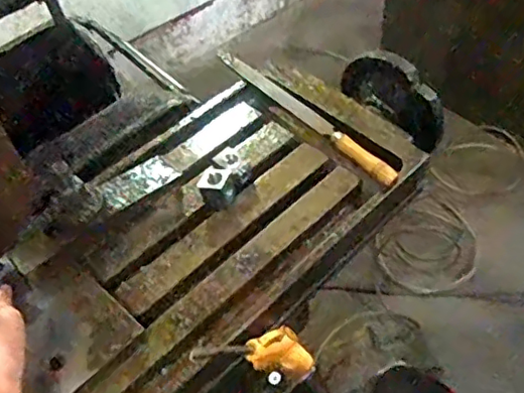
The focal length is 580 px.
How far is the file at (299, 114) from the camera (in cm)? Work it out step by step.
Edge pixels: (218, 56), (395, 181)
Real size ≈ 24.2 cm
Size in pixels = √((395 - 218)² + (181 - 56)²) = 217 px
Depth = focal length · real size / size in pixels = 580 · 24.2 / 217 = 64.7 cm
